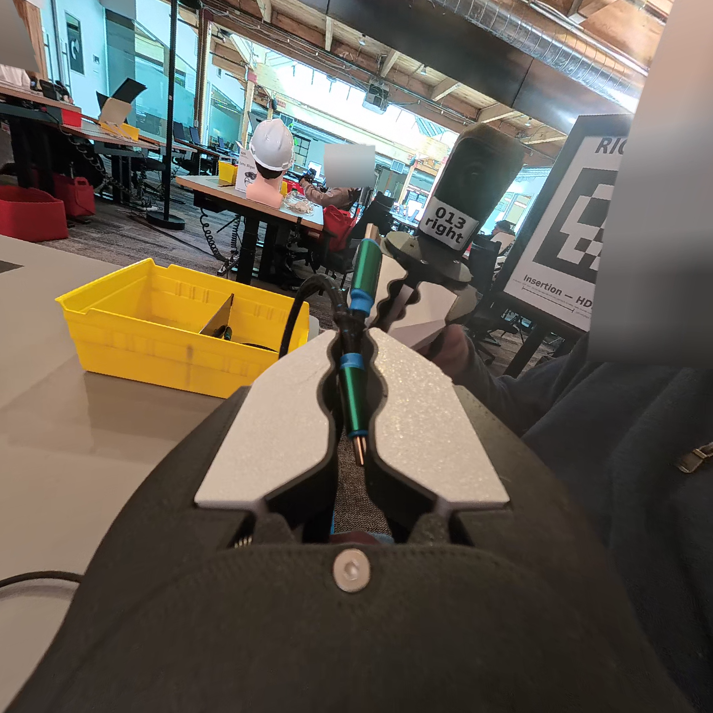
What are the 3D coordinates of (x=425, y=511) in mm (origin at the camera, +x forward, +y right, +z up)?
(64, 14, -33)

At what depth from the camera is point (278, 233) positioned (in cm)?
279.3

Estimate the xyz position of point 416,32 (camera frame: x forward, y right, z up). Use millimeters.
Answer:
(3243, 631, 3393)

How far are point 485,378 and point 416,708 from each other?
1.084 ft

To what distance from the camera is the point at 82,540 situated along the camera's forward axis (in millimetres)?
252

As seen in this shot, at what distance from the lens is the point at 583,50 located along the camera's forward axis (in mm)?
3078

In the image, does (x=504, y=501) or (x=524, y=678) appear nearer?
(x=524, y=678)

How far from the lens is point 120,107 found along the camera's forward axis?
2771 millimetres

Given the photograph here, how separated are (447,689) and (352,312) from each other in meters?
0.114

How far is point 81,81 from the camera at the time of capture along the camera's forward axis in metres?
4.516

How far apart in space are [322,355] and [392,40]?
15.287 ft

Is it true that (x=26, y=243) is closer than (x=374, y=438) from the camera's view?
No

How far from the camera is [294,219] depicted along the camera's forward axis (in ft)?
5.377

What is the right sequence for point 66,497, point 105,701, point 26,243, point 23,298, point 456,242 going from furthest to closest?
1. point 26,243
2. point 23,298
3. point 66,497
4. point 456,242
5. point 105,701

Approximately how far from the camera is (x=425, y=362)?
4.11 inches

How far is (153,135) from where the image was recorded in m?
4.486

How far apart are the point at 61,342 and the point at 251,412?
525 millimetres

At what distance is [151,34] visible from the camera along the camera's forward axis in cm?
486.7

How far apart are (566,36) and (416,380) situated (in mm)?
4761

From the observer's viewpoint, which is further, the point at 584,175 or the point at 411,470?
the point at 584,175

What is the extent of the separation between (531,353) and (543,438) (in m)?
0.312

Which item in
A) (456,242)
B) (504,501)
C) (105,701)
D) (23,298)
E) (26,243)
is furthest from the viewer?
(26,243)

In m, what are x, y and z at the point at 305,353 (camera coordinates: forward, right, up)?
(0.109, -0.018, 0.001)
